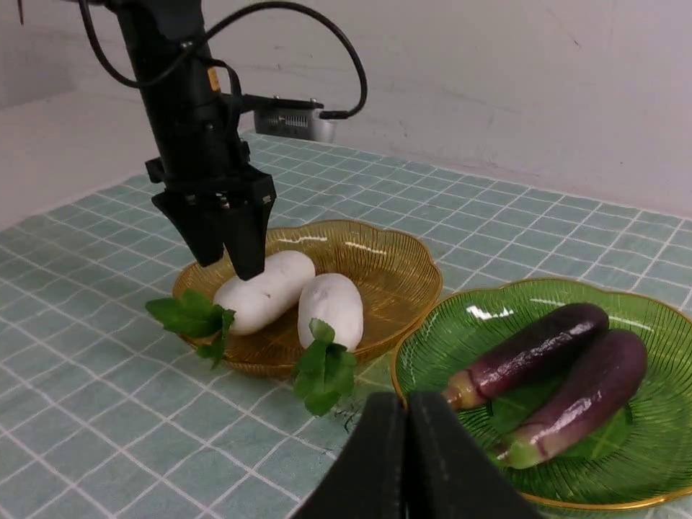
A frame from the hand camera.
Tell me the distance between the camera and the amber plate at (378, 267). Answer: ~67.4cm
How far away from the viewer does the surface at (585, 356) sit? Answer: ~47.5cm
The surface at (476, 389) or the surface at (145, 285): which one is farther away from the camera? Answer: The surface at (145, 285)
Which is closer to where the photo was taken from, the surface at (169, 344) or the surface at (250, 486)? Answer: The surface at (250, 486)
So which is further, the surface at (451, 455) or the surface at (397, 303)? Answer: The surface at (397, 303)
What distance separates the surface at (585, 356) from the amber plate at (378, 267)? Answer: ~25.4cm
